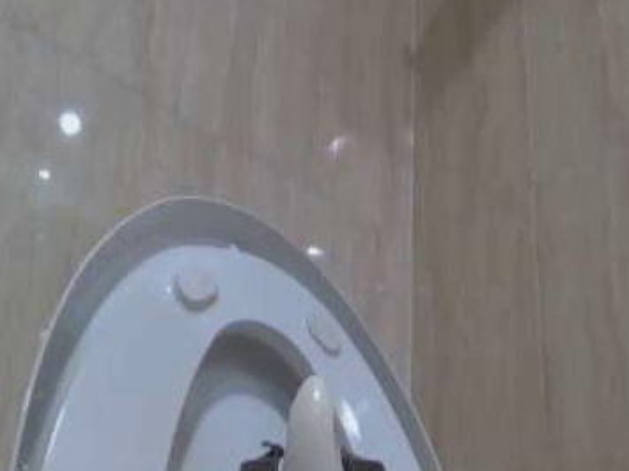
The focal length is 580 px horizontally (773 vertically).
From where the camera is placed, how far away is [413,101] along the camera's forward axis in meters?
1.181

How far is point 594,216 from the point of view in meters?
0.798

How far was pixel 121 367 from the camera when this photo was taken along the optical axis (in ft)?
1.316

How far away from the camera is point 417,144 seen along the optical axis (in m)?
1.134

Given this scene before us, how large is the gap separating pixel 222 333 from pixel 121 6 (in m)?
0.512

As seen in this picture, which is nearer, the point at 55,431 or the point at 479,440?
the point at 55,431

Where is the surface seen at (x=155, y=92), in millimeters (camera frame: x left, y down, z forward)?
(234, -153, 835)

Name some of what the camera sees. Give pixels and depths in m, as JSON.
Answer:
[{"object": "lid", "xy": [98, 452], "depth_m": 0.357}]

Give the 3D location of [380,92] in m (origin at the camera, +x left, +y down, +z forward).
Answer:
(-0.119, -0.202, 1.135)

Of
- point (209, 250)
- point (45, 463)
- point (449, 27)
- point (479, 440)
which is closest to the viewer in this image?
point (45, 463)

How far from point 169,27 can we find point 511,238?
57.2cm

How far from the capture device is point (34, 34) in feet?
2.449

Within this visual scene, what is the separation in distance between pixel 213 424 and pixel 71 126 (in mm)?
424

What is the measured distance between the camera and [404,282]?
1.048m

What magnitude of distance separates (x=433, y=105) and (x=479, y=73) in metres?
0.102

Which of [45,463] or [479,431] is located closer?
[45,463]

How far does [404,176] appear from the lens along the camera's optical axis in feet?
3.645

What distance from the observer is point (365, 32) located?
1154mm
